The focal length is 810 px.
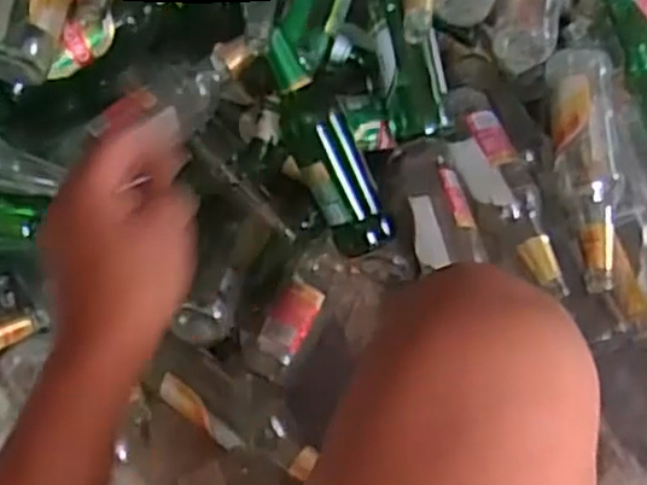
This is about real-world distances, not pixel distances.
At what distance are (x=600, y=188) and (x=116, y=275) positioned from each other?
587mm

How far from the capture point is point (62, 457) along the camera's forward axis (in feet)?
1.209

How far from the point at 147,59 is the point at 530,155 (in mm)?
442

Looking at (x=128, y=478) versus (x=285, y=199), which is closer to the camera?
(x=128, y=478)

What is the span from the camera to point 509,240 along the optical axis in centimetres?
86.4

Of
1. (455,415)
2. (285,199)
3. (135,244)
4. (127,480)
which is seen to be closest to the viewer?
(455,415)

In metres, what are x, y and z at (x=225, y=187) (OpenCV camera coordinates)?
(-0.103, -0.057, 0.839)

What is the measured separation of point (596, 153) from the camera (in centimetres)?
88.1

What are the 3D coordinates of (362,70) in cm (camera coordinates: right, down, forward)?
(4.5, -20.0, 94.1)

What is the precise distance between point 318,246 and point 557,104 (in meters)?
0.304

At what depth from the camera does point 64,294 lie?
424mm

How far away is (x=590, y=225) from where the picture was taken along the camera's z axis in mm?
851

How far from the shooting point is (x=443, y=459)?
1.103 feet

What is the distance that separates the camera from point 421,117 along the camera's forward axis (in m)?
0.862

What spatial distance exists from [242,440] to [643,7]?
0.660m

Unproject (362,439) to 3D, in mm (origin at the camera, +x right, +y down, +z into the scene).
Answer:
(18, 88, 362)

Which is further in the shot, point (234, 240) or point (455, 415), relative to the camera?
point (234, 240)

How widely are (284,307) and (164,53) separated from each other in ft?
1.023

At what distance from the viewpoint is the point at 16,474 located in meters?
0.368

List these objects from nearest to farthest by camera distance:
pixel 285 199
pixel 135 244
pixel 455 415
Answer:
pixel 455 415
pixel 135 244
pixel 285 199

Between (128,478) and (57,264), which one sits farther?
(128,478)

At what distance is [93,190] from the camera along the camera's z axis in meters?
0.433

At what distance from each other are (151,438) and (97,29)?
42.3 cm
